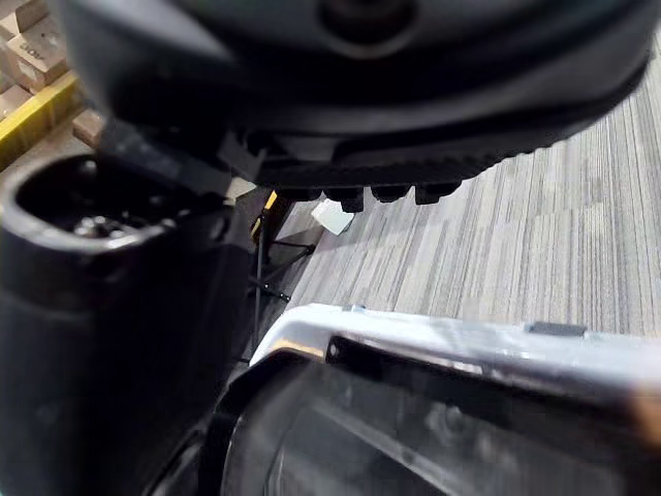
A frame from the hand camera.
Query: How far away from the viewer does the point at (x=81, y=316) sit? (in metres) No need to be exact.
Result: 0.04 metres.
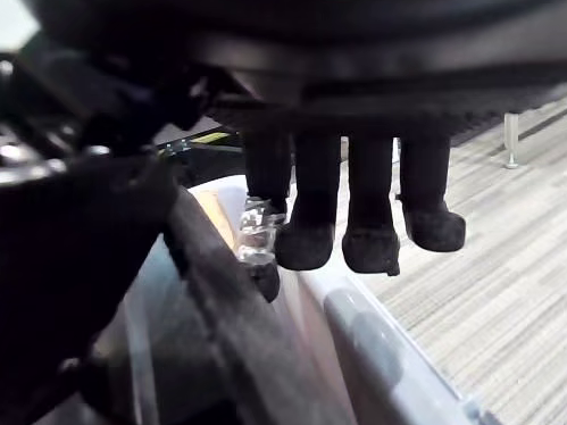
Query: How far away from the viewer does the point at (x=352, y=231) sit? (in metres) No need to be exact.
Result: 0.10 metres.
